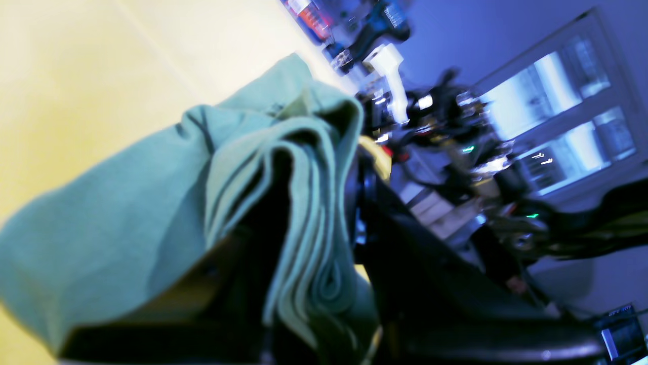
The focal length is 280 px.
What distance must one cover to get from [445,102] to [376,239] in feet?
1.094

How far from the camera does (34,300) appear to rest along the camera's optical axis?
9.9cm

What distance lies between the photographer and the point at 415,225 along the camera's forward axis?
0.078 meters

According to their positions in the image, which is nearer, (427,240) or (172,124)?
(427,240)

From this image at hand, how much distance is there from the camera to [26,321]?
0.313ft

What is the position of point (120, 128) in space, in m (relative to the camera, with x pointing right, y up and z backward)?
(-0.120, 0.033, -0.156)

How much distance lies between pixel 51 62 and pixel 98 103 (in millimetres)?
28

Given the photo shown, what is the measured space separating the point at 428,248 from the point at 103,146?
0.166 meters

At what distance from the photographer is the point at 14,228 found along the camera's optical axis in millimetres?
103

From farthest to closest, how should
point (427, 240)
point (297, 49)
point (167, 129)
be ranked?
point (297, 49), point (167, 129), point (427, 240)

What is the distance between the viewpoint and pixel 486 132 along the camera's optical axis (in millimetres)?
372

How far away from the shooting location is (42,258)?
104 mm

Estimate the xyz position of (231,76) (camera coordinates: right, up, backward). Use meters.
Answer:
(-0.097, 0.108, -0.271)

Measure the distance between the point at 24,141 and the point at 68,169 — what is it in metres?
0.019

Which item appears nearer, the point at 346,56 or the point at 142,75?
the point at 142,75

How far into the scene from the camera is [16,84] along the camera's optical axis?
12.6 centimetres

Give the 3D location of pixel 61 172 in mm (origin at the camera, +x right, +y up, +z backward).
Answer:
(-123, 6, -124)

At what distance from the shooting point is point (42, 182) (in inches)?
4.61

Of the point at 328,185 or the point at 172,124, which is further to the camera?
the point at 172,124

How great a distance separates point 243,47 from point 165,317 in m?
0.338

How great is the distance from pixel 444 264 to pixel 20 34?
0.222 m

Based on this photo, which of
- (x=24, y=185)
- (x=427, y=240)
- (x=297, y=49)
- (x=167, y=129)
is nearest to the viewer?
(x=427, y=240)

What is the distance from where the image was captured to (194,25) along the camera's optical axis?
0.874 feet
